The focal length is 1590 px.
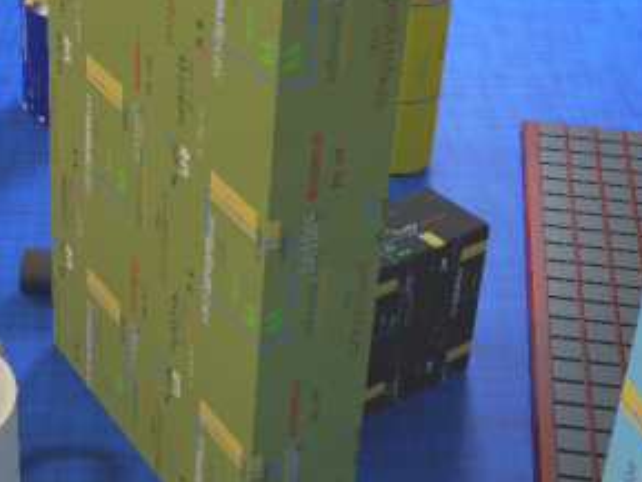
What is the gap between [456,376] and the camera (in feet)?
2.801

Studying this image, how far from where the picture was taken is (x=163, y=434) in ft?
2.447

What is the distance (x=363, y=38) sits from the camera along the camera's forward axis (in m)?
0.586

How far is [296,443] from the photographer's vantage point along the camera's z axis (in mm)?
679

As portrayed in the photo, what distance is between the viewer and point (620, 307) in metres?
0.891

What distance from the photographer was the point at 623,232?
95.8cm
